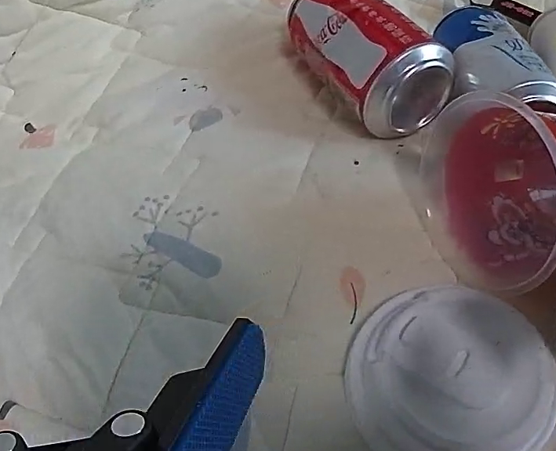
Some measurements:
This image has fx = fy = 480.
What distance is the spot at (292,134) from the camera at? Round it.
28 centimeters

How distant is the spot at (114,371) from the spot at (321,396)? Round it.
9 centimeters

Looking at this photo, what's the depth of the spot at (413,223)? Round it.
24 centimeters

Please verify whether the lens is less than 30 centimeters from the spot at (465,380). Yes or no?
yes

Distance, the spot at (328,366) to the spot at (466,251)? Round it.
9 centimeters

Looking at this photo, what's the depth of the spot at (321,396)? Round it.
19 centimeters

which of the spot at (328,366) and the spot at (466,251) does the camera see from farther away
the spot at (466,251)

Where along the depth axis is the spot at (114,371), counting from the camera? Round it.
20 centimeters

